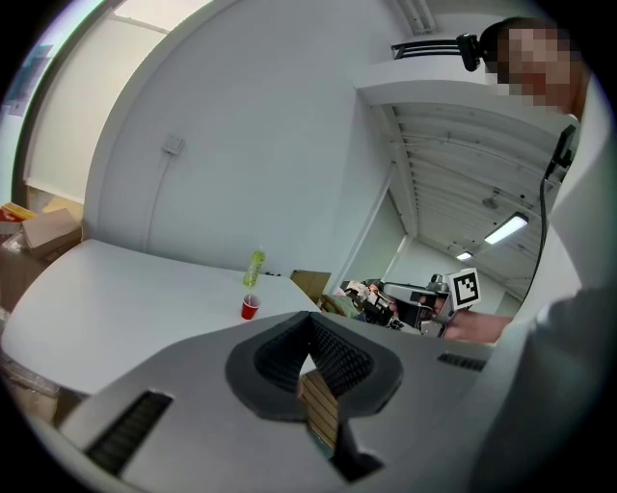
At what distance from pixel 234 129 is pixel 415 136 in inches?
71.86

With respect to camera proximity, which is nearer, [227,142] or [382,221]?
[227,142]

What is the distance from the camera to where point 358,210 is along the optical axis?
5.028 feet

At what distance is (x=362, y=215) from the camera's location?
1657 mm

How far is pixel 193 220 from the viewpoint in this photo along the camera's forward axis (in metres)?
0.61

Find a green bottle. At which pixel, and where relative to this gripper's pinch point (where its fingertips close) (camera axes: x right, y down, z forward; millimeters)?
[255, 269], offset (-257, 59, 546)

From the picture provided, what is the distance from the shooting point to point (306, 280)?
1418 millimetres

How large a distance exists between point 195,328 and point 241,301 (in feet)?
0.74

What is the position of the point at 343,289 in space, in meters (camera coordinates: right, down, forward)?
(0.662, 0.845, 2.674)

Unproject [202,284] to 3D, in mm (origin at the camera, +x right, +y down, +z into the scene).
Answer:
(-441, 164, 518)

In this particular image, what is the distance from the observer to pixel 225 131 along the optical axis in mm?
527

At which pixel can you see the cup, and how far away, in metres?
[252, 305], 0.506 metres

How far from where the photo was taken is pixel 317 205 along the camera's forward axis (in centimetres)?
112.4

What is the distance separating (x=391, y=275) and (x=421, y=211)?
7.822 feet

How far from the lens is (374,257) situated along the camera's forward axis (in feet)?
10.03

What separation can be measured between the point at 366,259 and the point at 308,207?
7.101 feet

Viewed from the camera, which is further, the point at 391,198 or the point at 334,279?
the point at 391,198

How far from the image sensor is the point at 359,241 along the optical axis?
1.79 m

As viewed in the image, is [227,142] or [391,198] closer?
[227,142]
